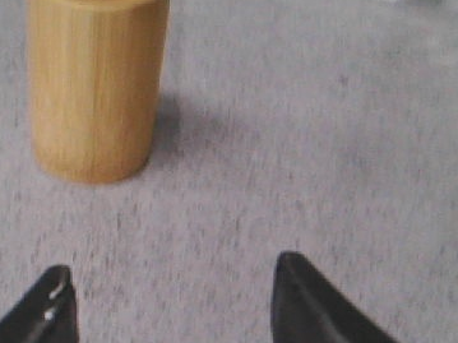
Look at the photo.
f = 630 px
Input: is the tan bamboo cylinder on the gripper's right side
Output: Nope
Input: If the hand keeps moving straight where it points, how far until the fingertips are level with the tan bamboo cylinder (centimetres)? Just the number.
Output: 23
